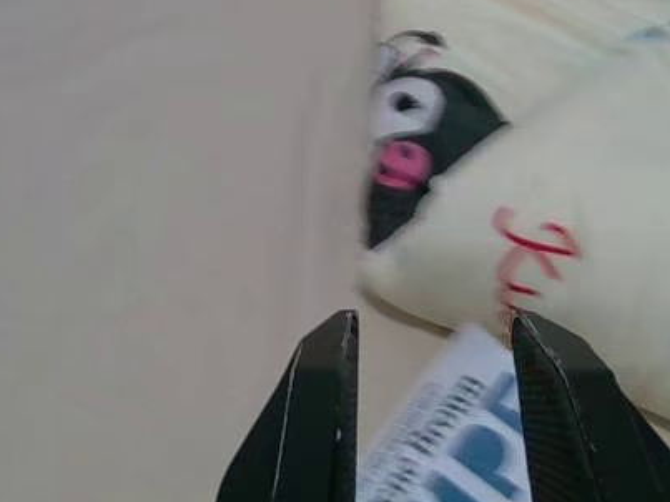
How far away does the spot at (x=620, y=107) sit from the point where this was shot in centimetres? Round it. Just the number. 43
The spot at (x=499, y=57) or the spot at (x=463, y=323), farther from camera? spot at (x=499, y=57)
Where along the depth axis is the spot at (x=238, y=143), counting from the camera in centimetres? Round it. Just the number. 57
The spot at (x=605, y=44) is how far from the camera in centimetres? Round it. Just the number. 58
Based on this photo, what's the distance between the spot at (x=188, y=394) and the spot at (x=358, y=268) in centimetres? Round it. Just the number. 14
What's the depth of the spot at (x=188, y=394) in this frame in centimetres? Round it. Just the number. 42
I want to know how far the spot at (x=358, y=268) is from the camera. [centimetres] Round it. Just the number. 48
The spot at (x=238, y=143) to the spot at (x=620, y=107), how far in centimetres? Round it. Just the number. 30
